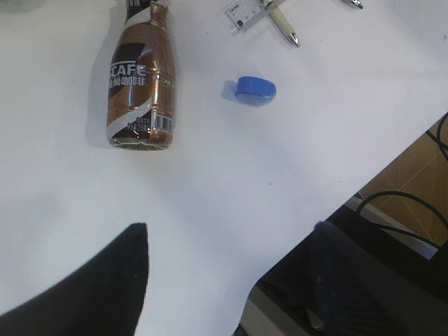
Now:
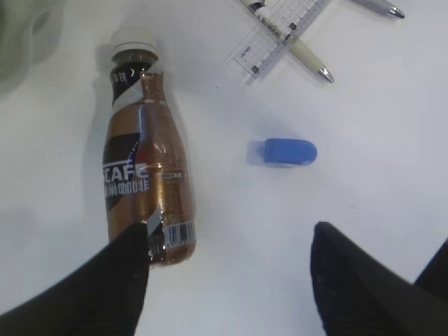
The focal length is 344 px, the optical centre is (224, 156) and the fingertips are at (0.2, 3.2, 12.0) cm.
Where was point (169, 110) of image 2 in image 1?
[167, 37]
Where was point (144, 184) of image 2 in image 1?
[142, 80]
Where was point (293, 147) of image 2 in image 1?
[259, 84]
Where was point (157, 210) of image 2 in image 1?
[148, 101]
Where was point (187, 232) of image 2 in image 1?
[168, 126]
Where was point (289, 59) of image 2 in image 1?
[268, 21]
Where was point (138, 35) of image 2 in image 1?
out of view
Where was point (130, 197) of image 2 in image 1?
[130, 87]
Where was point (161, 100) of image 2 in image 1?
[163, 27]
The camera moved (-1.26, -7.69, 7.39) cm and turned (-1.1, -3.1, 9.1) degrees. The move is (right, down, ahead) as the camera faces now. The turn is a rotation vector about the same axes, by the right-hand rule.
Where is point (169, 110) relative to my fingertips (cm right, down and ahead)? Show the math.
Same point in image 1: (167, 37)
Lens distortion: small
With the camera's turn undone = (167, 37) rotated by (1.1, 3.1, -9.1) degrees = (167, 40)
Shift in y = 40 − 110 = -70 px
Pixels from centre = 40 − 156 = -116 px
Depth = (focal length × move down − pixels from centre × move ahead) / shift = (344 × (-7.69) − (-116) × 7.39) / (-70) = (-2645.36 − (-857.24)) / (-70) = -1788.12 / (-70) = 25.5 cm
Right of the camera = (x − centre x) × depth / focal length = (169 − 224) × 25.5 / 344 = -4.1 cm
Down from the camera = (y − centre y) × depth / focal length = (110 − 156) × 25.5 / 344 = -3.4 cm
Offset = (right, down, depth) − fingertips = (-4.1, -3.4, 25.5) − (0.2, 3.2, 12.0) = (-4.3, -6.6, 13.5) cm
Would closing now pinch that exact spot? no
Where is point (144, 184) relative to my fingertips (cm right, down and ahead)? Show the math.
Same point in image 1: (142, 80)
Lens distortion: small
With the camera's turn undone = (142, 80) rotated by (1.1, 3.1, -9.1) degrees = (150, 86)
Shift in y = 86 − 184 = -98 px
Pixels from centre = 86 − 156 = -70 px
Depth = (focal length × move down − pixels from centre × move ahead) / shift = (344 × (-7.69) − (-70) × 7.39) / (-98) = (-2645.36 − (-517.3)) / (-98) = -2128.06 / (-98) = 21.7 cm
Right of the camera = (x − centre x) × depth / focal length = (144 − 224) × 21.7 / 344 = -5.0 cm
Down from the camera = (y − centre y) × depth / focal length = (184 − 156) × 21.7 / 344 = 1.8 cm
Offset = (right, down, depth) − fingertips = (-5.0, 1.8, 21.7) − (0.2, 3.2, 12.0) = (-5.2, -1.4, 9.7) cm
Would closing now pinch that exact spot? no
